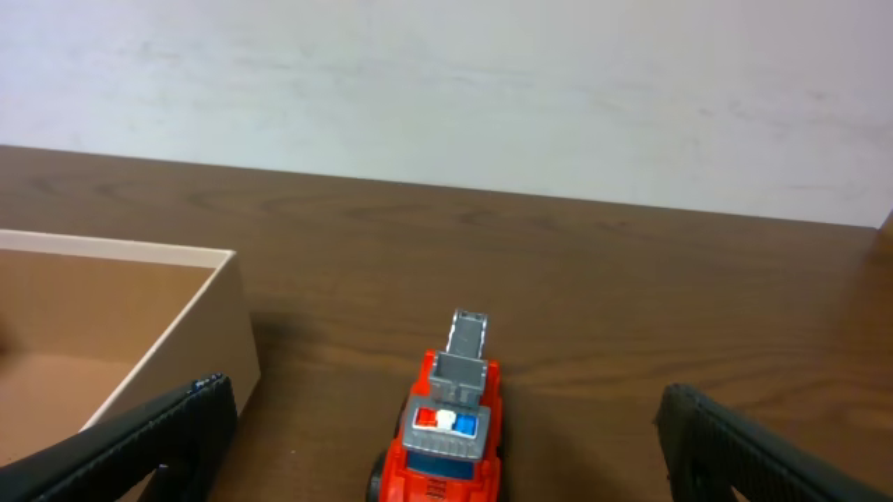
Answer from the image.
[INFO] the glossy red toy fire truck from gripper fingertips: 0.133 meters
